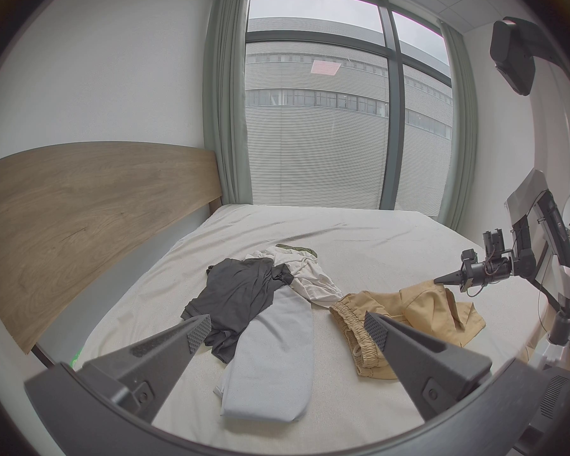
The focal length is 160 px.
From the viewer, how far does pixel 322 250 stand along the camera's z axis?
0.704m

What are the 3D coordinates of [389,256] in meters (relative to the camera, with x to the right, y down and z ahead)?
(0.462, 0.124, 0.650)

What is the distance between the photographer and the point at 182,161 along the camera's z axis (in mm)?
803

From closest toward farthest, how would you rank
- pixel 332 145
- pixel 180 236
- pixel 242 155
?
pixel 180 236, pixel 242 155, pixel 332 145

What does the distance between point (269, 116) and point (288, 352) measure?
1619 millimetres

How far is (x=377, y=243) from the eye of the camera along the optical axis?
2.504 feet

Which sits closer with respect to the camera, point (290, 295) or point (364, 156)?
point (290, 295)

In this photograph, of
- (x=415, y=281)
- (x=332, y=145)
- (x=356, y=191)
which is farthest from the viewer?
(x=356, y=191)

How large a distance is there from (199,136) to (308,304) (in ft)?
4.503

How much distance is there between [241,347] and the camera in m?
0.273

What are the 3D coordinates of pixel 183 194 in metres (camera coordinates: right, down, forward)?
(-0.562, -0.188, 0.821)

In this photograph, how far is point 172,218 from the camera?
71.2cm

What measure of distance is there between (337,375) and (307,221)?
2.839 ft

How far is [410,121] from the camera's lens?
121.2 cm

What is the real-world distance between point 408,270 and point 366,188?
120.2cm

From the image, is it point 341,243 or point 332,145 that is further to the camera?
point 332,145

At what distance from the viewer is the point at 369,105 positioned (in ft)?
4.131

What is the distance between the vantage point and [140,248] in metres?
0.510

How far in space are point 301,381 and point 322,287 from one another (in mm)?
263

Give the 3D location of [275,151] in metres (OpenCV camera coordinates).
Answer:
(-0.084, -0.693, 1.415)

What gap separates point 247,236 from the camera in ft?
2.638

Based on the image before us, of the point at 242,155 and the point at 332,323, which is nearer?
the point at 332,323

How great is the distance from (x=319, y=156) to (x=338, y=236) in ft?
3.030
